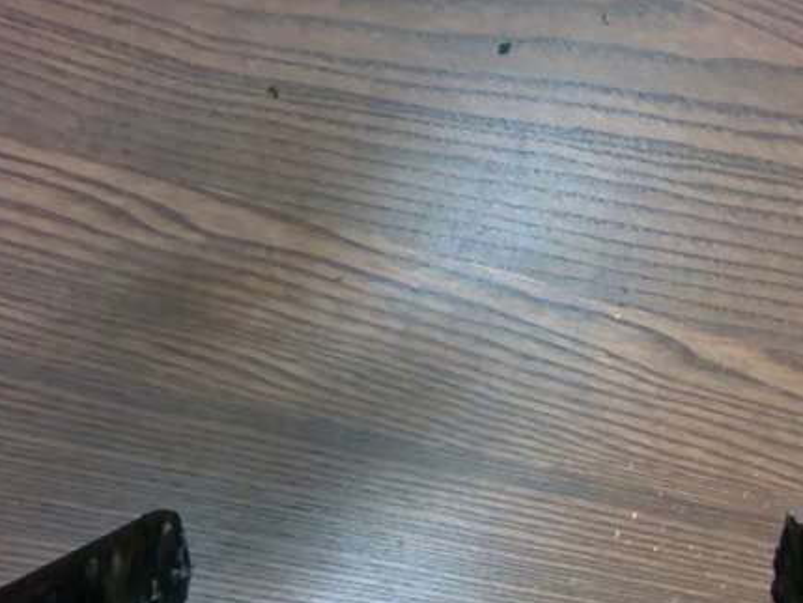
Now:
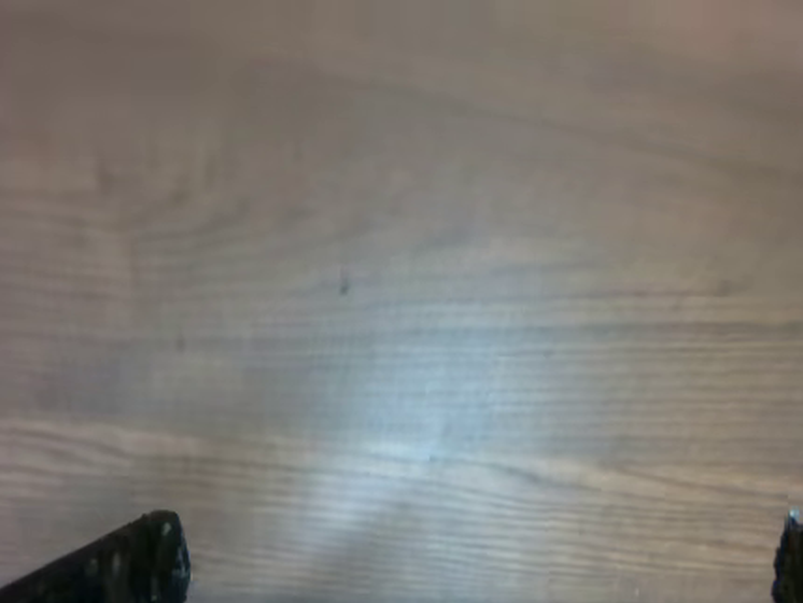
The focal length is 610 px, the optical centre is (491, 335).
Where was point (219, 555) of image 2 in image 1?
[302, 372]
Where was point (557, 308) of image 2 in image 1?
[780, 136]
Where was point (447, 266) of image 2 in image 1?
[650, 41]
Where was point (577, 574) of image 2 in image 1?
[708, 472]
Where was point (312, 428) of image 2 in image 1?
[432, 238]
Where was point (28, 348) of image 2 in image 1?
[72, 55]
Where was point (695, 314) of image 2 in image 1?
out of view
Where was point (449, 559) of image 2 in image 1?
[567, 428]
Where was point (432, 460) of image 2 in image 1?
[572, 307]
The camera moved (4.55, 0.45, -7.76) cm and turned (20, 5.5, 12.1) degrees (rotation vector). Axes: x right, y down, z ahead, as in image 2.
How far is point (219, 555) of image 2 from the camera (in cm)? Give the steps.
Match in image 1: (302, 372)
Lens distortion: small
With the camera's turn undone = (302, 372) rotated by (-20, -5.5, -12.1) degrees = (251, 658)
Shift in y = 658 − 555 = 103 px
Pixels from centre = 658 − 335 = 323 px
Depth = (focal length × move down − pixels from centre × move ahead) / shift = (610 × 0.45 − 323 × (-7.76)) / 103 = (274.5 − (-2506.48)) / 103 = 2780.98 / 103 = 27.0 cm
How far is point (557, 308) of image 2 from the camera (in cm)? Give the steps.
Match in image 1: (780, 136)
Lens distortion: small
With the camera's turn undone = (780, 136) rotated by (-20, -5.5, -12.1) degrees = (674, 313)
Shift in x = 674 − 557 = 117 px
Pixels from centre = 674 − 491 = 183 px
Depth = (focal length × move right − pixels from centre × move ahead) / shift = (610 × 4.55 − 183 × (-7.76)) / 117 = (2775.5 − (-1420.08)) / 117 = 4195.58 / 117 = 35.9 cm
